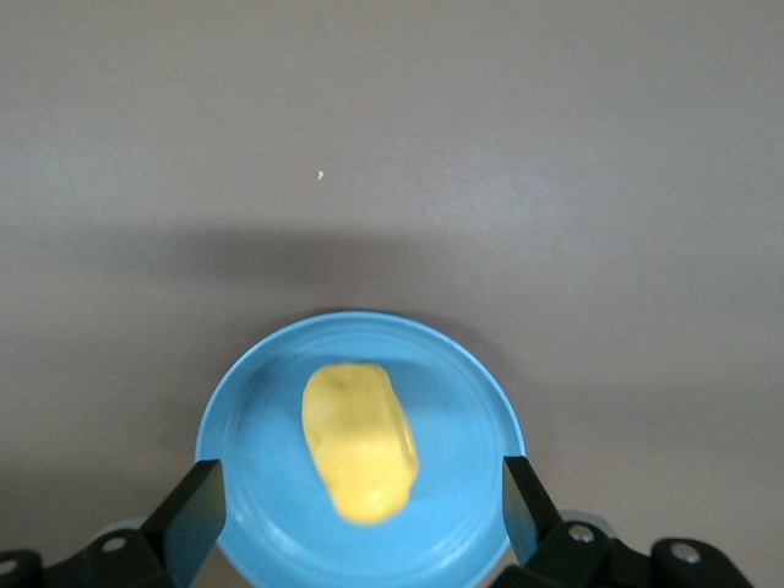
Output the position of the yellow potato relative to the camera: x, y, z in metres, axes x right, y down, z forward. (-0.021, 0.067, 0.250)
